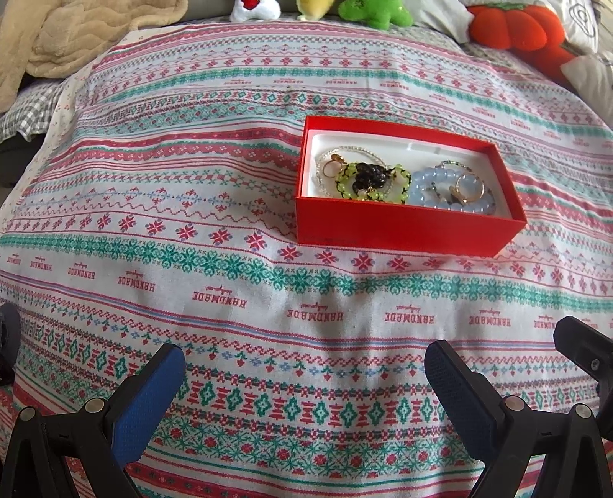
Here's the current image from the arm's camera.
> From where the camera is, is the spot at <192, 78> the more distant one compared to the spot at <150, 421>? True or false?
true
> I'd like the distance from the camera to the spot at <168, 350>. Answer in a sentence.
The distance between the lens and the spot at <168, 350> is 94 millimeters.
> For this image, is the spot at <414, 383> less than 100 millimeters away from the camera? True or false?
false
